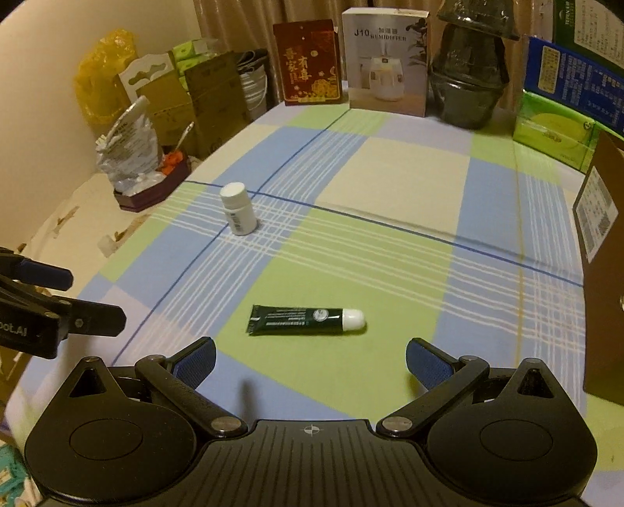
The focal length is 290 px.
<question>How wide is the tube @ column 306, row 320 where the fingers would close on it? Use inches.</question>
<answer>0.7 inches.</answer>
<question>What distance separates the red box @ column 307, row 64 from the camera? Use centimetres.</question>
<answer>40.8 centimetres.</answer>
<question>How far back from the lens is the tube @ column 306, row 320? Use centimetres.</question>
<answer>19.5 centimetres.</answer>
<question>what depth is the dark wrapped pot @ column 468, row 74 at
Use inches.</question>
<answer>11.9 inches.</answer>
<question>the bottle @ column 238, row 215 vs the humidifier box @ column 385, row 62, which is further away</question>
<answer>The humidifier box.</answer>
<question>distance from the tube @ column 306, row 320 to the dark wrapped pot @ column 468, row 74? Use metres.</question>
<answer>0.405 metres.</answer>
